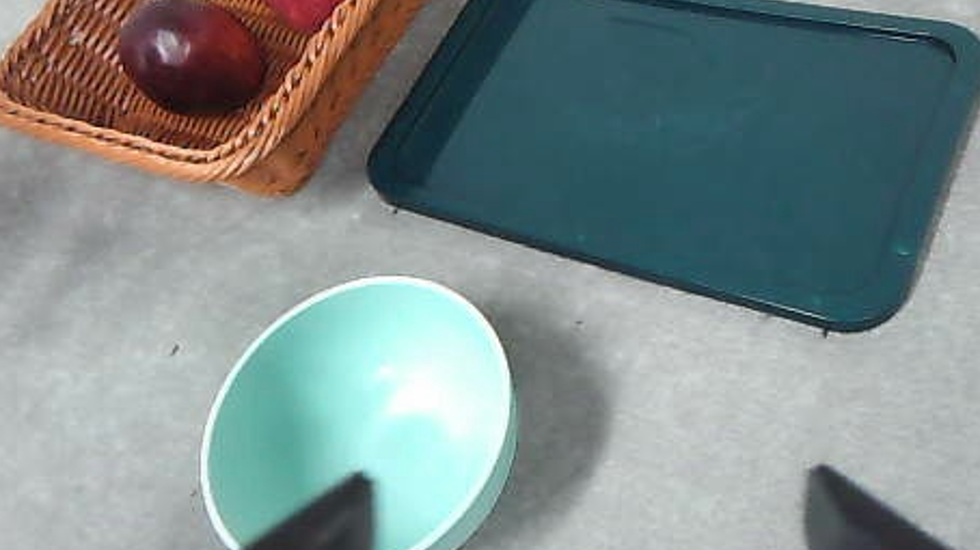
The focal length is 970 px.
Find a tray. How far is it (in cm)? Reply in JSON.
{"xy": [735, 149], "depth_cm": 44.3}
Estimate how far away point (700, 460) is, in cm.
37.5
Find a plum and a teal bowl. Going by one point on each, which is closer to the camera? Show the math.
Plum: at (188, 52), depth ≈ 48.6 cm
Teal bowl: at (380, 378), depth ≈ 41.3 cm
Comparison: 41.3 < 48.6
Closer: teal bowl
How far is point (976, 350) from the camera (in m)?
0.371
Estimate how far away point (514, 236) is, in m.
0.446
